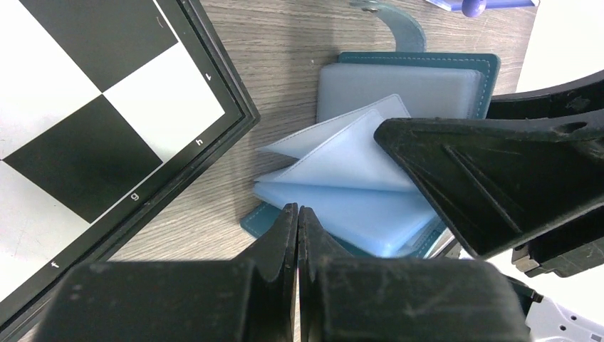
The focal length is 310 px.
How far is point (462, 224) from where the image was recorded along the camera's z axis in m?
0.148

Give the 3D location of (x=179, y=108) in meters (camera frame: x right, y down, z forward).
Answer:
(-0.051, -0.026, 0.128)

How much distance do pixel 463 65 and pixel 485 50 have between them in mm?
335

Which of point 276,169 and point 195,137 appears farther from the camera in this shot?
point 276,169

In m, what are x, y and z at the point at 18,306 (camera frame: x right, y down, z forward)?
(-0.100, 0.048, 0.107)

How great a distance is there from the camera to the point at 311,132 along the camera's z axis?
0.179 meters

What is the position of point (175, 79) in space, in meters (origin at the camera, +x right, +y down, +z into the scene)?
(-0.051, -0.037, 0.124)

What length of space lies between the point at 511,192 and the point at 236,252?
6.19 inches

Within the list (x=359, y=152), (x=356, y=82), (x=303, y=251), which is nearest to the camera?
(x=303, y=251)

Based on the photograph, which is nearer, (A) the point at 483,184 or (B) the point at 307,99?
(A) the point at 483,184

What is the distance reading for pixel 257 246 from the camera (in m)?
0.091

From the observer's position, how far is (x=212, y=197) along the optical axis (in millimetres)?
177

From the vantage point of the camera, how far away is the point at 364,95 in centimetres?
19.3

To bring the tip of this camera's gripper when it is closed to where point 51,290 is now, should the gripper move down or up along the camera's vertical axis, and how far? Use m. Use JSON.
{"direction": "down", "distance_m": 0.025}

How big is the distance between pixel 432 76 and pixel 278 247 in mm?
131

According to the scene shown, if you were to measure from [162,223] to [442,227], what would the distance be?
0.498 ft

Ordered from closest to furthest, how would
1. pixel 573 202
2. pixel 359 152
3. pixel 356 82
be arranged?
1. pixel 573 202
2. pixel 359 152
3. pixel 356 82

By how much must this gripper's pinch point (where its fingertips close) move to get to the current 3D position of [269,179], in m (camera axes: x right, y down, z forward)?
(-0.017, -0.013, 0.042)

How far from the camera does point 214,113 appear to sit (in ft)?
0.461

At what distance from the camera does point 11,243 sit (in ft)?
0.331

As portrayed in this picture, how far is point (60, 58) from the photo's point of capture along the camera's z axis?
97 millimetres

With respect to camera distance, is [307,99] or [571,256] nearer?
[571,256]

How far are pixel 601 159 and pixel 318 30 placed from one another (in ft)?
0.517

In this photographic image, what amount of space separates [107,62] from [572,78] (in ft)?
2.402

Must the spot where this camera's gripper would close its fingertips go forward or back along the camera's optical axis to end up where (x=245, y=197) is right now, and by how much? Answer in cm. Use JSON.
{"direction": "forward", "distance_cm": 4.4}

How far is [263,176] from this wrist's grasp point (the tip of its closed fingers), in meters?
0.055

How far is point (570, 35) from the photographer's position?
1.788 ft
